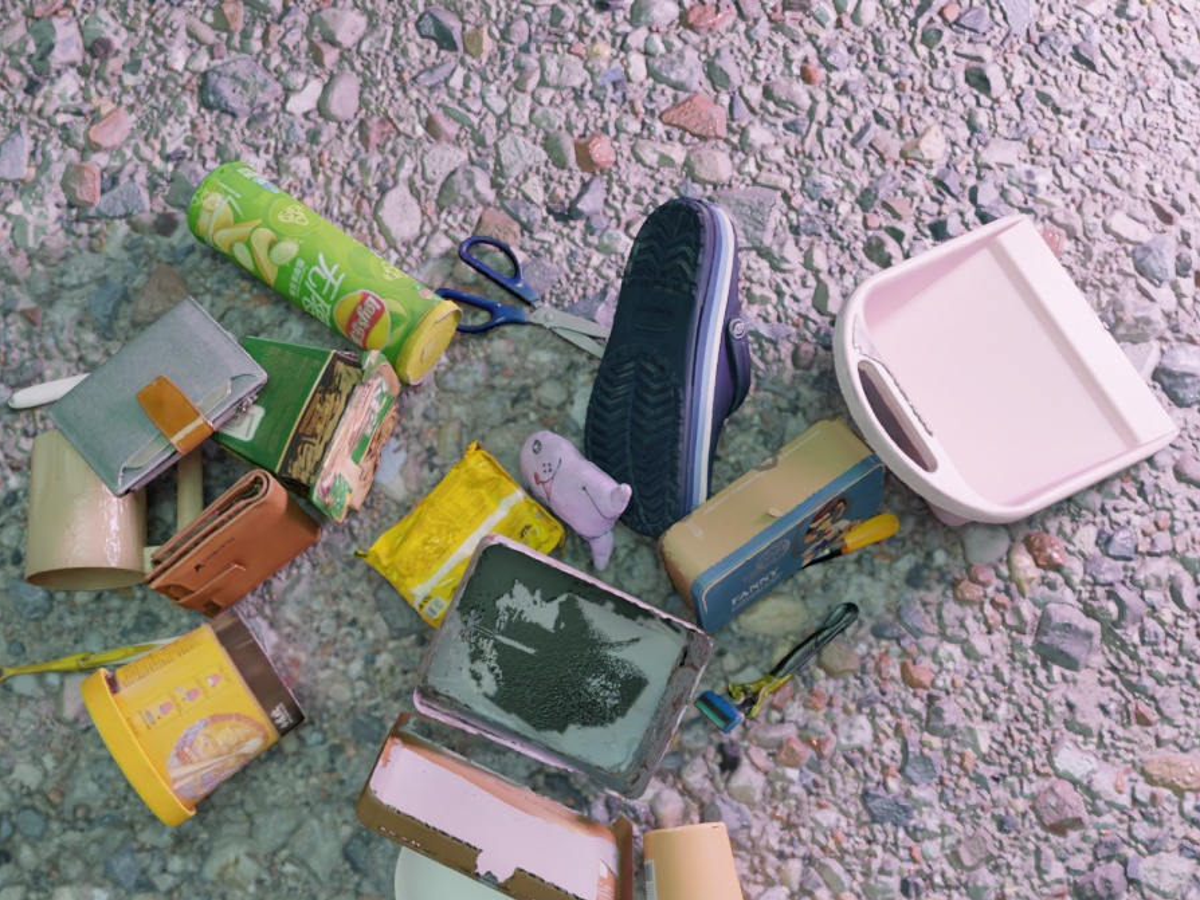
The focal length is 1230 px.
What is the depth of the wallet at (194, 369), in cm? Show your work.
Edges: (82, 458), (233, 335)
True size ~ 13.4 cm
Size in the image = sqrt((233 - 82)**2 + (458 - 335)**2) = 195 px
Depth = focal length * true size / size in the image = 1230 * 13.4 / 195 = 84.5 cm
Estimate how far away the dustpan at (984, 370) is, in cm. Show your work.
Edges: (899, 265), (1066, 499)
True size ~ 21.0 cm
Size in the image = sqrt((1066 - 899)**2 + (499 - 265)**2) = 287 px
Depth = focal length * true size / size in the image = 1230 * 21.0 / 287 = 90.0 cm
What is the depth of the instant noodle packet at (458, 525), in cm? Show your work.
Edges: (403, 599), (522, 487)
True size ~ 12.1 cm
Size in the image = sqrt((522 - 403)**2 + (599 - 487)**2) = 163 px
Depth = focal length * true size / size in the image = 1230 * 12.1 / 163 = 91.3 cm
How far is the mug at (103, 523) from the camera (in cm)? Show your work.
Edges: (27, 507), (203, 507)
True size ~ 12.9 cm
Size in the image = 203 - 27 = 176 px
Depth = focal length * true size / size in the image = 1230 * 12.9 / 176 = 90.2 cm
